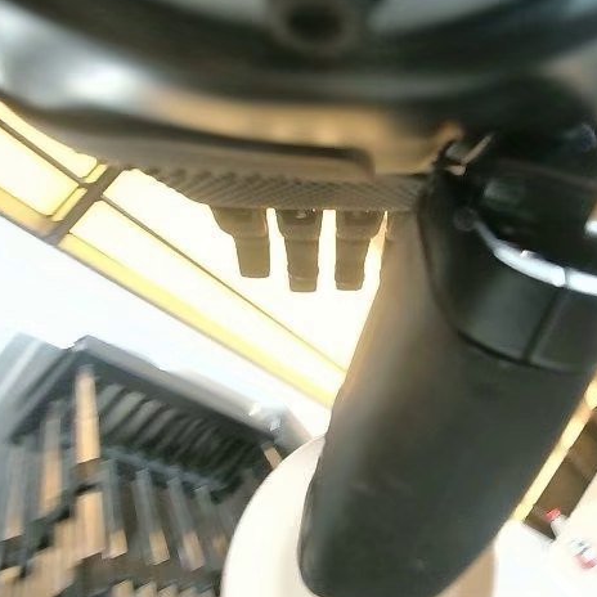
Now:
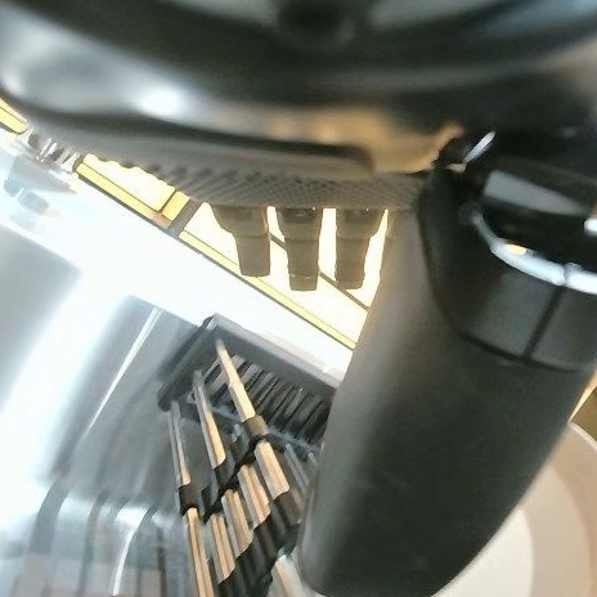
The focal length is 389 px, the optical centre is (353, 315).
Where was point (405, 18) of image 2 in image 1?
on the gripper
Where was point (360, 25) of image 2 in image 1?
on the gripper
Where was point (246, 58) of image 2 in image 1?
on the gripper
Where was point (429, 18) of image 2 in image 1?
on the gripper
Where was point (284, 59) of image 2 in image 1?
on the gripper
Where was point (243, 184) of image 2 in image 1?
on the gripper
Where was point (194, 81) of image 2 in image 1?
on the gripper
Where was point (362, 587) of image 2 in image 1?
on the gripper
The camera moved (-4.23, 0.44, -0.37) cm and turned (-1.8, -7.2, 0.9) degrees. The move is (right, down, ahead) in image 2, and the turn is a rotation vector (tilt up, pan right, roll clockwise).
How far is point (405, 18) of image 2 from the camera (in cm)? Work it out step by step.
Match in image 1: it moves with the camera, so can't triangulate
Depth by eye ≈ 4.0 cm
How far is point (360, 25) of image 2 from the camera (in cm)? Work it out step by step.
Match in image 1: it moves with the camera, so can't triangulate
Depth by eye ≈ 4.0 cm
